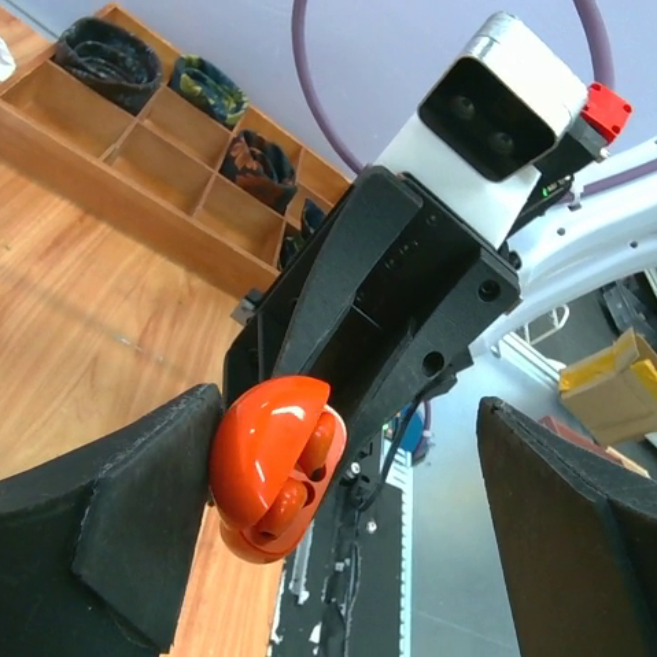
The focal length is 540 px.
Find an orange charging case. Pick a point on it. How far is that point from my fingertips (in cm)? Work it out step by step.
Where the fingertips would meet: pixel (344, 399), depth: about 14.9 cm
Orange charging case: pixel (279, 443), depth: about 13.0 cm
Forward = object depth - fingertip depth = 13.0 - 14.9 = -1.9 cm
Right of the fingertips: about -1.6 cm
Down from the fingertips: about 0.8 cm
Straight-line distance = sqrt(forward^2 + right^2 + down^2) = sqrt((-1.9)^2 + (-1.6)^2 + 0.8^2) = 2.6 cm
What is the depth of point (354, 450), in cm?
17.7
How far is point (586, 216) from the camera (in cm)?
35.4
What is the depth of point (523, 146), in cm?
17.6
